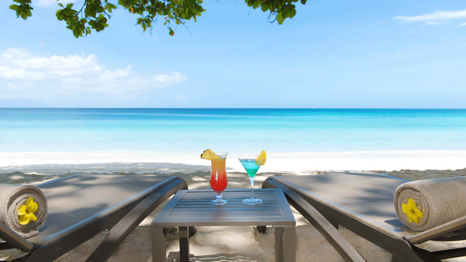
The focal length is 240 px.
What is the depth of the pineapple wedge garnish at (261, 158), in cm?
117.4
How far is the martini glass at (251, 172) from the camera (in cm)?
119.1
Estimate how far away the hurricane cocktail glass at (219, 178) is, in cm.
122.3
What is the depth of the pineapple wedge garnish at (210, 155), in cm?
115.8
